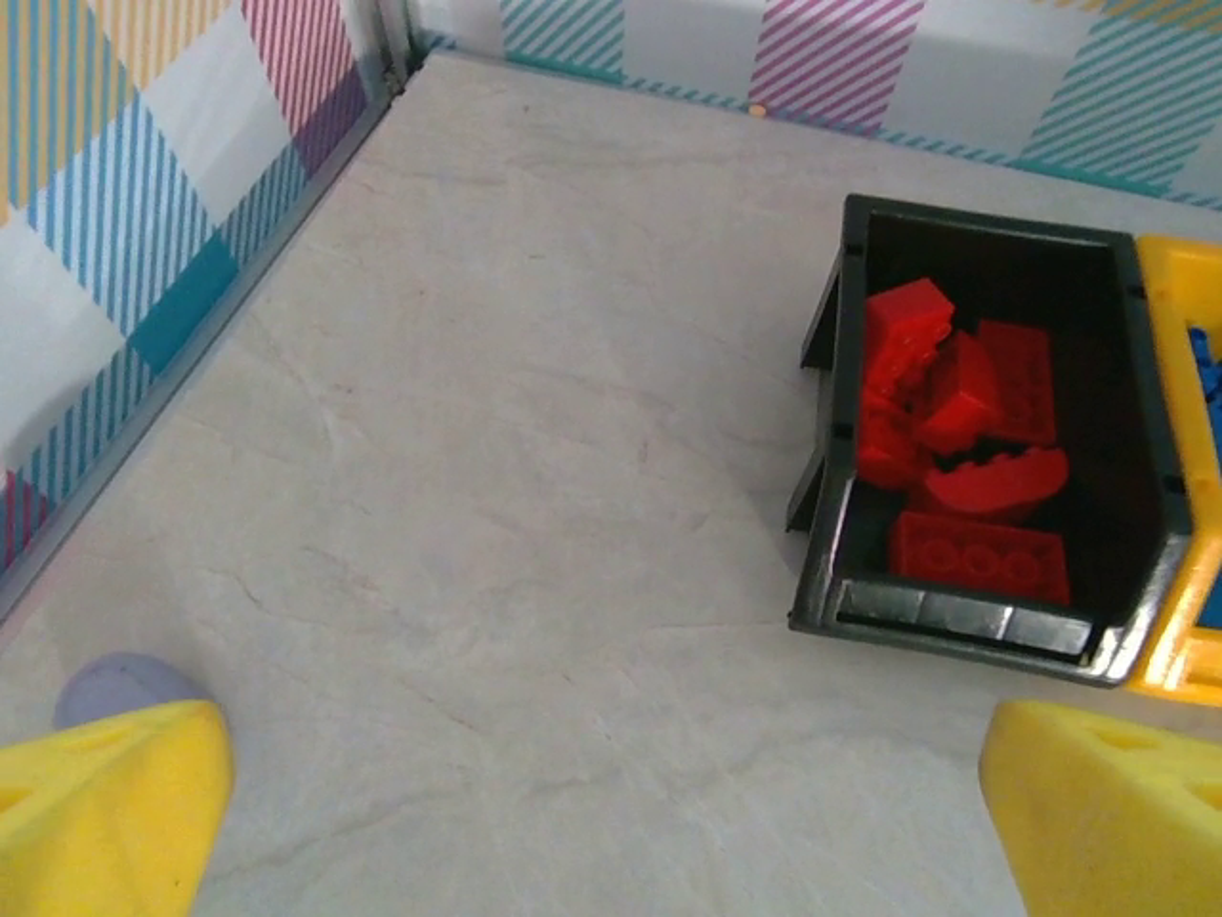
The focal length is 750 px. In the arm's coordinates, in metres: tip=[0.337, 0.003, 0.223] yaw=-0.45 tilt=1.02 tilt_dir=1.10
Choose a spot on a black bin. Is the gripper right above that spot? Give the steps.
Black bin: pixel (1066, 281)
Spot straight below the gripper: (585, 868)
Offset right in the image ≈ 0.210 m
Offset up in the image ≈ 0.219 m
Image right, in the arm's axes = (cos(yaw), sin(yaw)) = (cos(-0.45), sin(-0.45)) = (0.900, -0.435)
Image up, in the arm's axes = (-sin(yaw), cos(yaw)) = (0.435, 0.900)
Move = offset right × image right + offset up × image up = 0.210 × (0.900, -0.435) + 0.219 × (0.435, 0.900) = (0.284, 0.106) m
New position = tip + move = (0.337, 0.003) + (0.284, 0.106) = (0.621, 0.109) m
Distance to move = √(0.284² + 0.106²) = 0.303 m
Lined up (within 0.02 m)? 0.303 ≥ 0.02, so no
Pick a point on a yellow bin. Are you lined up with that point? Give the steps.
Yellow bin: pixel (1180, 658)
Spot straight below the gripper: (585, 868)
Offset right in the image ≈ 0.208 m
Offset up in the image ≈ 0.059 m
Image right, in the arm's axes = (cos(yaw), sin(yaw)) = (cos(-0.45), sin(-0.45)) = (0.900, -0.435)
Image up, in the arm's axes = (-sin(yaw), cos(yaw)) = (0.435, 0.900)
Move = offset right × image right + offset up × image up = 0.208 × (0.900, -0.435) + 0.059 × (0.435, 0.900) = (0.213, -0.037) m
New position = tip + move = (0.337, 0.003) + (0.213, -0.037) = (0.550, -0.034) m
Distance to move = √(0.213² + (-0.037)²) = 0.216 m
Lined up (within 0.02 m)? 0.216 ≥ 0.02, so no
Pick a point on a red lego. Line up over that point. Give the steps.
Red lego: pixel (969, 554)
Spot straight below the gripper: (585, 868)
Offset right in the image ≈ 0.153 m
Offset up in the image ≈ 0.107 m
Image right, in the arm's axes = (cos(yaw), sin(yaw)) = (cos(-0.45), sin(-0.45)) = (0.900, -0.435)
Image up, in the arm's axes = (-sin(yaw), cos(yaw)) = (0.435, 0.900)
Move = offset right × image right + offset up × image up = 0.153 × (0.900, -0.435) + 0.107 × (0.435, 0.900) = (0.184, 0.030) m
New position = tip + move = (0.337, 0.003) + (0.184, 0.030) = (0.521, 0.033) m
Distance to move = √(0.184² + 0.030²) = 0.186 m
Lined up already (within 0.02 m)? 0.186 ≥ 0.02, so no
